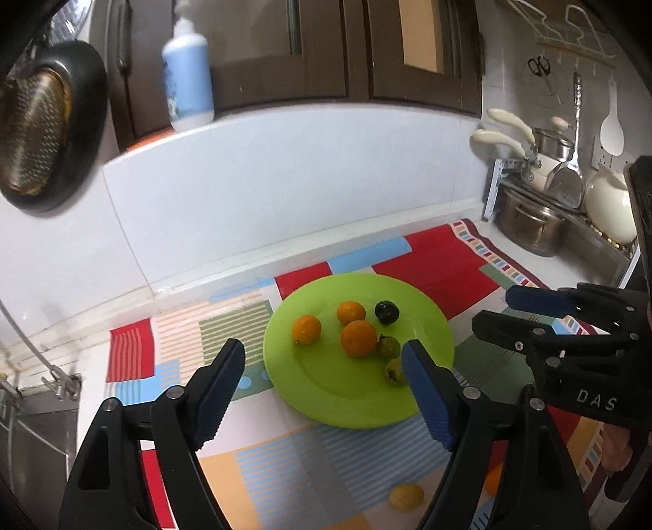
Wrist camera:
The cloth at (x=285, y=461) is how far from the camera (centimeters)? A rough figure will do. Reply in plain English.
18 centimetres or so.

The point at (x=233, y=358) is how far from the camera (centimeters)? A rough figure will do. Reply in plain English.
10 centimetres or so.

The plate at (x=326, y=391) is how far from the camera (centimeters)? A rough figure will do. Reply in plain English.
23 centimetres or so.

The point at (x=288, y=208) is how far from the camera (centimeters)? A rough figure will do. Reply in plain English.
34 centimetres or so.

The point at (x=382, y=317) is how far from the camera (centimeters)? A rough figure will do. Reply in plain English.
29 centimetres or so.

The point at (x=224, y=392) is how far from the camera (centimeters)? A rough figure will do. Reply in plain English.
9 centimetres or so.

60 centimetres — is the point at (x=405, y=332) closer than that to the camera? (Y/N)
Y

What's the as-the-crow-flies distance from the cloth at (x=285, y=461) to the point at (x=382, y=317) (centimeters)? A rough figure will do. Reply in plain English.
Around 19 centimetres.

